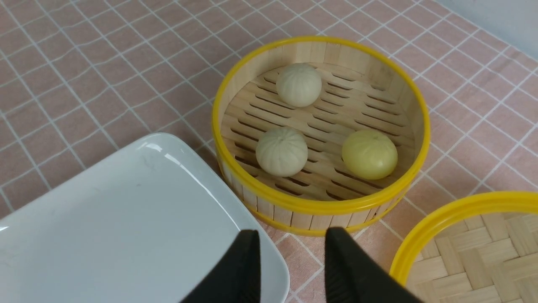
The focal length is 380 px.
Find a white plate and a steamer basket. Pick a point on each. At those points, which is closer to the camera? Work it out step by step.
White plate: at (122, 238), depth ≈ 38.2 cm
Steamer basket: at (311, 201), depth ≈ 33.9 cm
Depths: 33.9 < 38.2
Closer to the camera: steamer basket
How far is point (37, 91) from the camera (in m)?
0.494
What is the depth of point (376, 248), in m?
0.386
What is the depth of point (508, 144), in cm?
45.9
